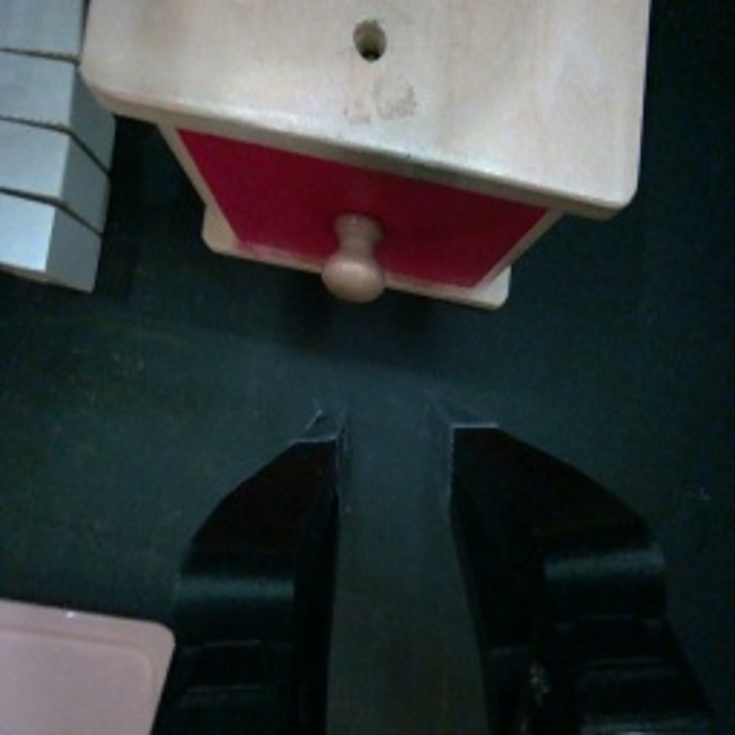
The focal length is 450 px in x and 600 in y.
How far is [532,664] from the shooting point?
0.082m

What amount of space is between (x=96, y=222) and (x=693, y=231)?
0.301m

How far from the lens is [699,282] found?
0.233 meters

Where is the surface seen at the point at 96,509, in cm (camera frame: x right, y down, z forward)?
(-12.7, 4.6, 21.0)

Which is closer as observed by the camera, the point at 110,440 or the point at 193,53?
the point at 193,53

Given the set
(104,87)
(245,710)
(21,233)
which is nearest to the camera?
(245,710)

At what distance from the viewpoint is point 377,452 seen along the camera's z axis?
0.717 ft

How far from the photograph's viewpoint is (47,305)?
0.216 metres

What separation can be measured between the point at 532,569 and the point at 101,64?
0.443 ft

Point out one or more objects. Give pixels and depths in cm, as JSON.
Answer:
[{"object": "round wooden knob", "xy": [354, 268], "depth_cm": 16.1}, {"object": "drawer", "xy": [360, 208], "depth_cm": 15.6}]

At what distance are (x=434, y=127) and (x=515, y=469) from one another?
0.069 meters

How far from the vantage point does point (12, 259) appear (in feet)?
0.603

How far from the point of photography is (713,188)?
0.237 metres

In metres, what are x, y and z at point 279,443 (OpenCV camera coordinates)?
(-0.042, 0.023, 0.216)

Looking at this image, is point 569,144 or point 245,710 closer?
point 245,710

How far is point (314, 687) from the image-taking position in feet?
0.324

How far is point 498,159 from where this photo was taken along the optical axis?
0.391 ft

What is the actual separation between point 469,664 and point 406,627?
33 mm
